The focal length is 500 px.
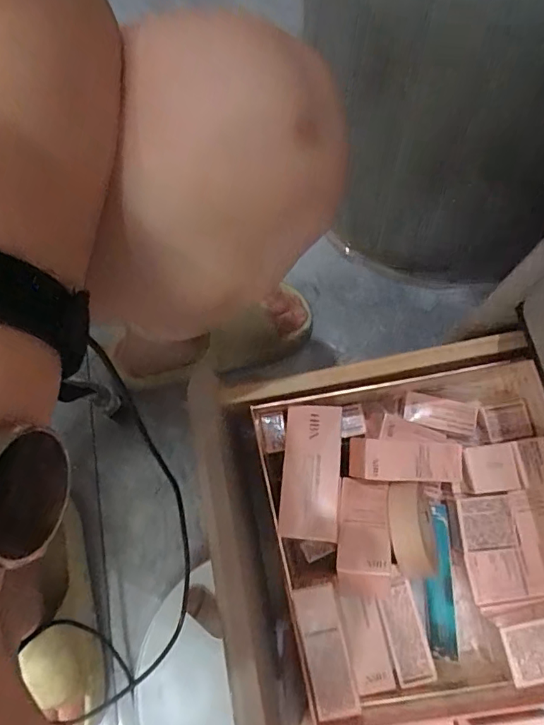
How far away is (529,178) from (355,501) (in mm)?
299

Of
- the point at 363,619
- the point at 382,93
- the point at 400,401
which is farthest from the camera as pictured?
the point at 400,401

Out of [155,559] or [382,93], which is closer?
[382,93]

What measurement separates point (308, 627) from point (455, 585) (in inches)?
6.39

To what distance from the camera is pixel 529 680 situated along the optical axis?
37.3 centimetres

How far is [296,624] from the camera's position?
0.394 meters

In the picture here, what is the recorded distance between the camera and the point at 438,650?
0.440 m

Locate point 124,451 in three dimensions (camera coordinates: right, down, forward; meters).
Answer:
(-0.182, 0.109, 0.617)

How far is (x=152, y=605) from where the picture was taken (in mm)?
575

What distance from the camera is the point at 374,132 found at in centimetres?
38.6

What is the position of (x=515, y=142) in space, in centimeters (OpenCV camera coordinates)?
(16.7, -15.1, 34.4)

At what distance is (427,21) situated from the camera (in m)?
0.198

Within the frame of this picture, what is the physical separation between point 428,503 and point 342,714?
0.578 ft

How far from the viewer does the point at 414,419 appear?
1.533 feet

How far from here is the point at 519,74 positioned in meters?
0.249

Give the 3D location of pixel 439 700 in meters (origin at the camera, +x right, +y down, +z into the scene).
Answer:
(0.126, 0.255, 0.387)

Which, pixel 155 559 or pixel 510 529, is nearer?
pixel 510 529

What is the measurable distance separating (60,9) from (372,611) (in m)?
0.442

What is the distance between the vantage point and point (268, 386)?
41.6 centimetres

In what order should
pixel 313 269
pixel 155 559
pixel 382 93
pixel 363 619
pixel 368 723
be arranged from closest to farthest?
pixel 382 93 < pixel 368 723 < pixel 363 619 < pixel 155 559 < pixel 313 269

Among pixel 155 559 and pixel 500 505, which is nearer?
pixel 500 505

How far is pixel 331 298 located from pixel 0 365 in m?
0.542

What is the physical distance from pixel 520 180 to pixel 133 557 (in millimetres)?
553
